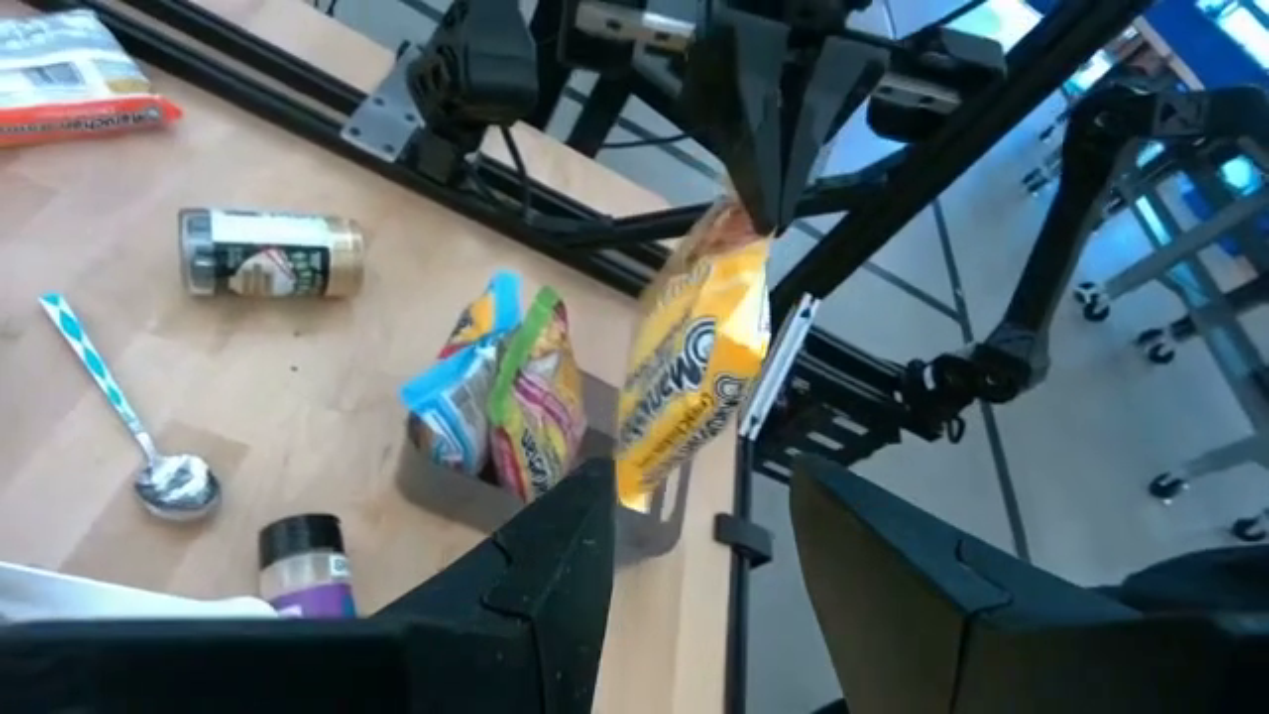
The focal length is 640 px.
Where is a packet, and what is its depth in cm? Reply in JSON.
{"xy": [447, 393], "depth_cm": 36.0}
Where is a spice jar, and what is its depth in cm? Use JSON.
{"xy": [306, 578], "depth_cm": 34.7}
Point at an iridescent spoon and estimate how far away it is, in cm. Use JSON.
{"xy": [179, 486], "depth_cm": 36.3}
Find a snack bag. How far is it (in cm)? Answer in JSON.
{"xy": [536, 399], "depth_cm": 41.0}
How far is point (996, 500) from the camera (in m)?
2.26
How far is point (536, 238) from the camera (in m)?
0.62
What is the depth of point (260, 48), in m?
0.57
